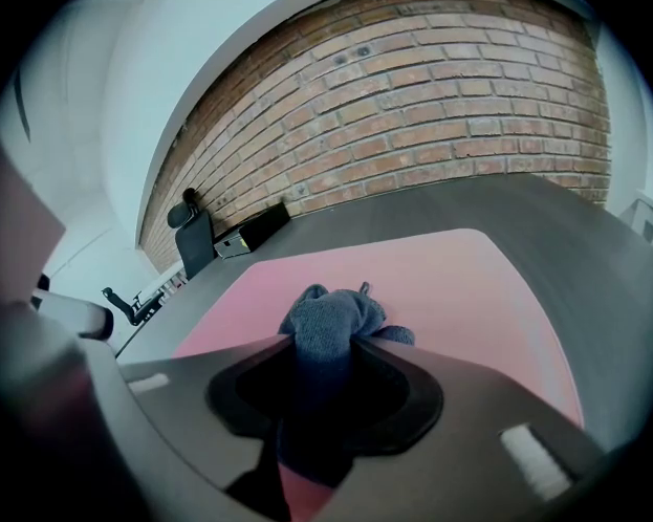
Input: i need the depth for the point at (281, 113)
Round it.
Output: 40 cm
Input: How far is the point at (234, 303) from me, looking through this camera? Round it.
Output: 25 cm
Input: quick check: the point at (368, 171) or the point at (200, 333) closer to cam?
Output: the point at (200, 333)
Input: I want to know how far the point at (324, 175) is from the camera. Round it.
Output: 50 cm
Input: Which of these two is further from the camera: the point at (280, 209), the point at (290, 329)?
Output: the point at (280, 209)
